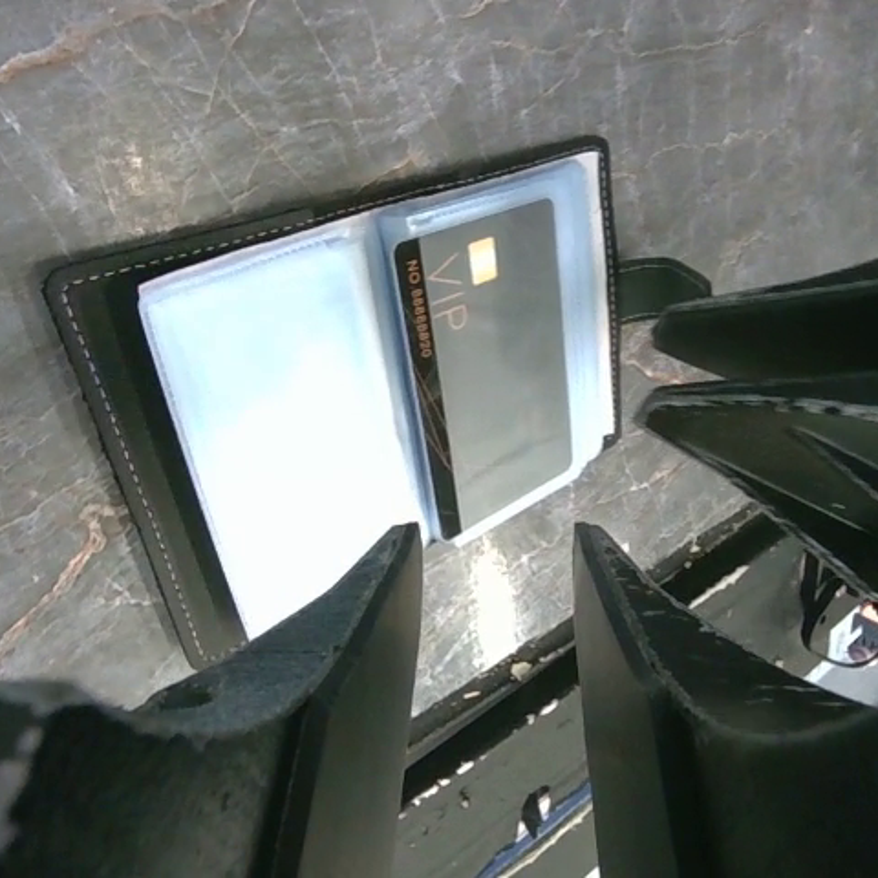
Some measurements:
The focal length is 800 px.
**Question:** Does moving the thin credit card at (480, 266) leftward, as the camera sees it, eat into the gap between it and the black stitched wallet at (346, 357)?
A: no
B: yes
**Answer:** B

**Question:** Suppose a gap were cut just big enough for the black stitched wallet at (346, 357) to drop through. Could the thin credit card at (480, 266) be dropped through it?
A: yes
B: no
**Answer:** A

